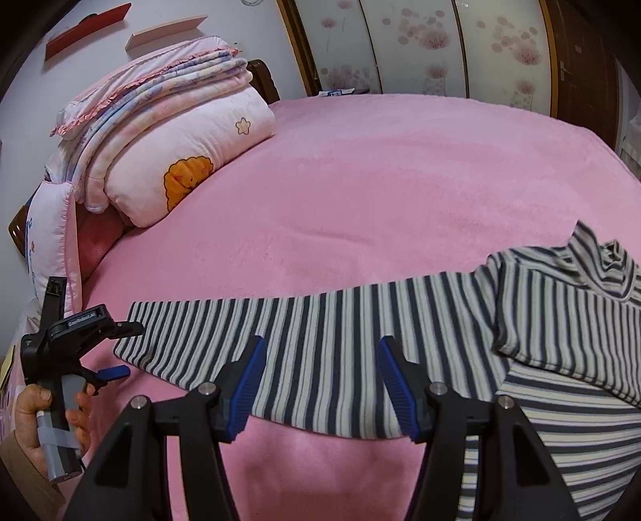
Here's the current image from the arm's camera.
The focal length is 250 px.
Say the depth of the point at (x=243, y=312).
Roughly 10.5 inches
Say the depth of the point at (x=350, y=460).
Roughly 5.9 inches
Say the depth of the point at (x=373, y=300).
Roughly 9.3 inches
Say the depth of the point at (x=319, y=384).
Roughly 7.7 inches
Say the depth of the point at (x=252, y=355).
Roughly 4.0 inches
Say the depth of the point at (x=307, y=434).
Roughly 6.7 inches
